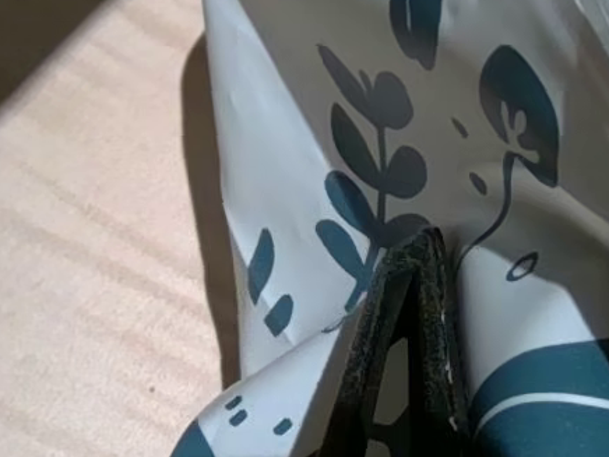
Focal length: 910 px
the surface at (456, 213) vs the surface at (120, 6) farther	the surface at (120, 6)
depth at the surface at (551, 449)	85 mm
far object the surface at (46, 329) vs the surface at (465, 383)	the surface at (46, 329)
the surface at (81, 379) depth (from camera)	205 mm
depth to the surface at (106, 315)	212 mm
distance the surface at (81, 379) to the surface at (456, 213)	112 mm
